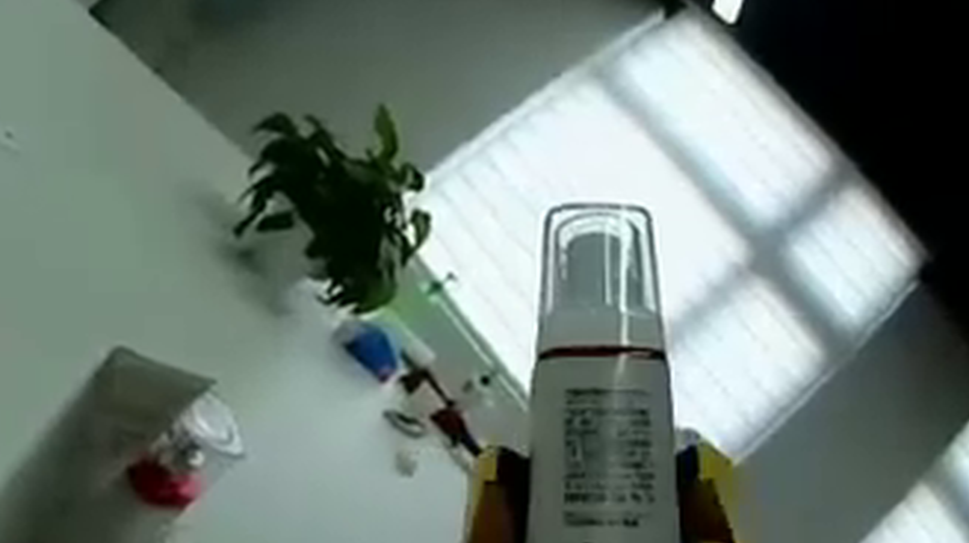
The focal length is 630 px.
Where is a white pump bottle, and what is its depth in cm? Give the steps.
Pixel: (595, 506)
Endpoints: (530, 473), (675, 473)
Apparent size = 675 - 530 = 145 px
Real size ≈ 2.6 cm
Distance from the camera = focal length * real size / apparent size = 630 * 2.6 / 145 = 11.3 cm
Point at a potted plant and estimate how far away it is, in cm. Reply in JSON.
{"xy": [341, 199], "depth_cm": 98.0}
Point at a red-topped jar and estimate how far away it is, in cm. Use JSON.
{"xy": [181, 450], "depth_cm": 22.6}
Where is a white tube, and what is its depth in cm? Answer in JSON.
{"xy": [54, 476], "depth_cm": 17.1}
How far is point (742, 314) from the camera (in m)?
2.576
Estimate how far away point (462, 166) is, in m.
2.712
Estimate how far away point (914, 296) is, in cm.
253.7
